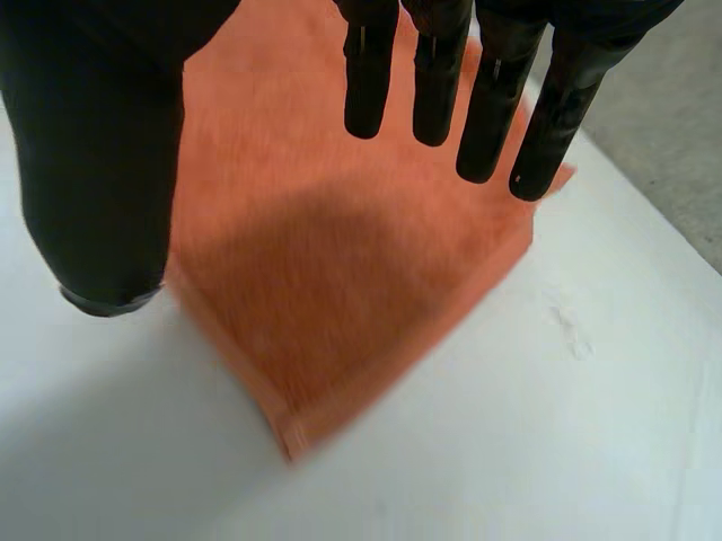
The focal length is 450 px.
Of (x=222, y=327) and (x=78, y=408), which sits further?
(x=222, y=327)

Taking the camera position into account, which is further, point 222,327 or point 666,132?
point 666,132

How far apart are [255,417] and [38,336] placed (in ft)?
0.23

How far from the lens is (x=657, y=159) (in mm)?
548

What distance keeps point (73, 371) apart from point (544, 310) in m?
0.25

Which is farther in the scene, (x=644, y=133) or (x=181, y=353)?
(x=644, y=133)

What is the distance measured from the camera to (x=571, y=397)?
246 mm

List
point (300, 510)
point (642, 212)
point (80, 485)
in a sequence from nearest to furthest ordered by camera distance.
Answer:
point (80, 485) → point (300, 510) → point (642, 212)

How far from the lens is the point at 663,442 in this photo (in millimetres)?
266

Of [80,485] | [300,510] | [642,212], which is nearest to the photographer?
[80,485]

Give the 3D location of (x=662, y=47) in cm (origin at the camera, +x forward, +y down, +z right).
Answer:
(51.0, -25.4, 35.4)

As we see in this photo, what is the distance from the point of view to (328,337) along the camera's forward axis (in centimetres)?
18.6

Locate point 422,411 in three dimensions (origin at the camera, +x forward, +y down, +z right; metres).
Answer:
(0.189, 0.062, 0.028)

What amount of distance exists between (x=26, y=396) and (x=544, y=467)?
207 millimetres

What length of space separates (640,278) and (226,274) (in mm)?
374

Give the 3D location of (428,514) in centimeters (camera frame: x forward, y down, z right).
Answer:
(16.4, 9.2, 2.6)

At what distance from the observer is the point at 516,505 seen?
0.19 m

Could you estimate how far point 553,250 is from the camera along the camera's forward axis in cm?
33.6

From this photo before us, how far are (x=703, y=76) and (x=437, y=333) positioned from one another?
0.51 m

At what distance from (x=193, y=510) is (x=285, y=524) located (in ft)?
0.10

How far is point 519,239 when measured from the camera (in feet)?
1.00

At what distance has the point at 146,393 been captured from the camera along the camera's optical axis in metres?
0.14

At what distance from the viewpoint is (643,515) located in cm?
22.2
